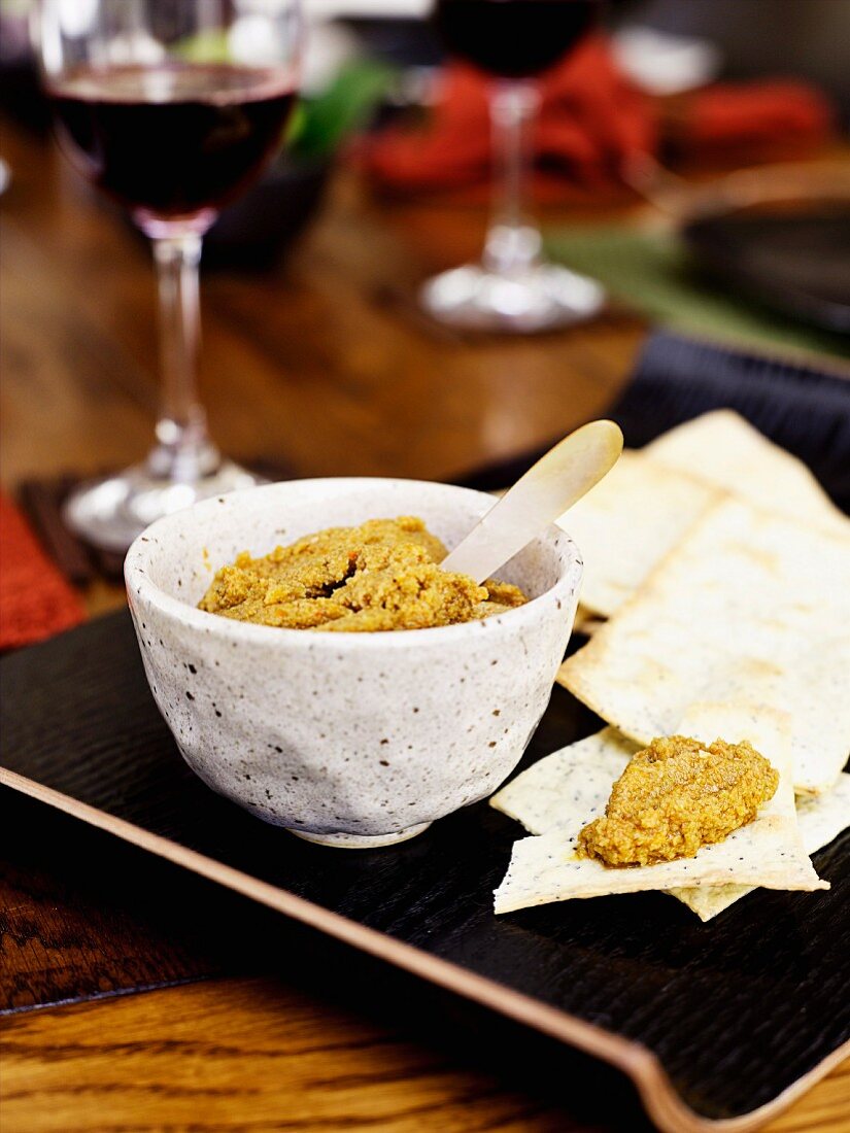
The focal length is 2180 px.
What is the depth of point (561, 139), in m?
1.200
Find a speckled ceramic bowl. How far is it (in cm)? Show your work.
Position in the image: (346, 687)
Opposite edges: (138, 632), (543, 704)
Span in pixels = √((543 − 138)² + (704 − 632)²) = 411 px
Actual span ≈ 9.3 cm
Depth = focal length × actual span ÷ span in pixels = 2180 × 9.3 ÷ 411 = 49.3 cm
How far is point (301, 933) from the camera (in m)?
0.452
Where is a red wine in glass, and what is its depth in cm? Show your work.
Position in the image: (171, 132)
Opposite edges: (60, 134), (284, 125)
Span in pixels = √((284 − 60)² + (134 − 125)²) = 224 px
Actual span ≈ 7.2 cm
Depth = focal length × actual span ÷ span in pixels = 2180 × 7.2 ÷ 224 = 70.1 cm
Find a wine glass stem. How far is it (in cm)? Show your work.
Position in the image: (180, 366)
Opposite edges: (176, 235), (182, 482)
Span in pixels = √((182 − 176)² + (482 − 235)²) = 247 px
Actual span ≈ 8.3 cm
Depth = focal length × actual span ÷ span in pixels = 2180 × 8.3 ÷ 247 = 73.3 cm
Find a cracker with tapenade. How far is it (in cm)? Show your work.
Position in the image: (706, 867)
Opposite edges: (511, 856), (792, 799)
Span in pixels = √((792 − 511)² + (856 − 799)²) = 287 px
Actual span ≈ 6.5 cm
Depth = focal length × actual span ÷ span in pixels = 2180 × 6.5 ÷ 287 = 49.4 cm
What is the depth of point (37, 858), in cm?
50.6
